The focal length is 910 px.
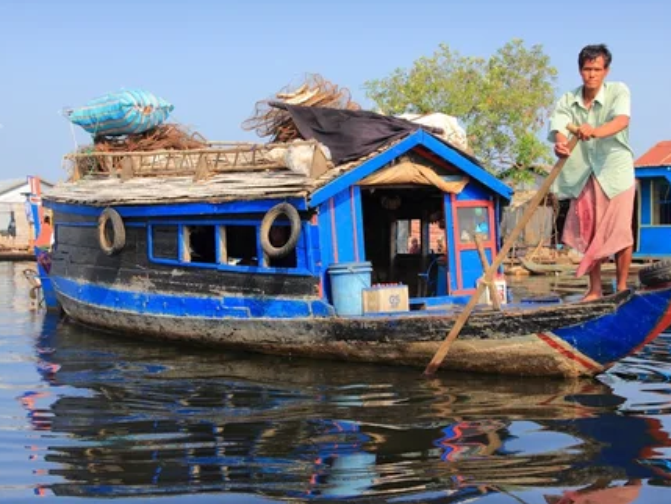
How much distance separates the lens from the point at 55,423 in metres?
6.73

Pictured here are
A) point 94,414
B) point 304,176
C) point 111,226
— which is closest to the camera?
point 94,414

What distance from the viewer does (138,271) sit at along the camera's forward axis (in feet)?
36.8

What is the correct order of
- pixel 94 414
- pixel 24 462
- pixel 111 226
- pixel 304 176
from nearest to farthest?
pixel 24 462
pixel 94 414
pixel 304 176
pixel 111 226

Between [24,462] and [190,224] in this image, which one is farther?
[190,224]

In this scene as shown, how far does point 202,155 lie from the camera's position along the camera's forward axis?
435 inches

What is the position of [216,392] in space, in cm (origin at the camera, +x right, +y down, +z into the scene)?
(-105, 123, 804)

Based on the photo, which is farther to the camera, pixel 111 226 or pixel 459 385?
pixel 111 226

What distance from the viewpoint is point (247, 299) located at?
969 centimetres

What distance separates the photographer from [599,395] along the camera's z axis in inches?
294

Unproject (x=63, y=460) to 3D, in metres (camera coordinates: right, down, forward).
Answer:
(-1.66, 1.27, 5.59)

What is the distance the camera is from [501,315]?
7.79m

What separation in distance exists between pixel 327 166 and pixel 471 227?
71.7 inches

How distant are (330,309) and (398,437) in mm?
2950

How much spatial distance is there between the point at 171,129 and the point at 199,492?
30.0 feet

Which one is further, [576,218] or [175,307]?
[175,307]

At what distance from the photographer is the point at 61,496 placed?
4.81 metres

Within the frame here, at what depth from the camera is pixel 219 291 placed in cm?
1003

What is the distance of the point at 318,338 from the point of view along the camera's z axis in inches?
359

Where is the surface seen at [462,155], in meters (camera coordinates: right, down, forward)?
(1.35, -1.03, 9.71)

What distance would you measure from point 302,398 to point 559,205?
2115cm

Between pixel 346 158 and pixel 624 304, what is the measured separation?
337cm

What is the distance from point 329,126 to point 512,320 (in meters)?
3.25
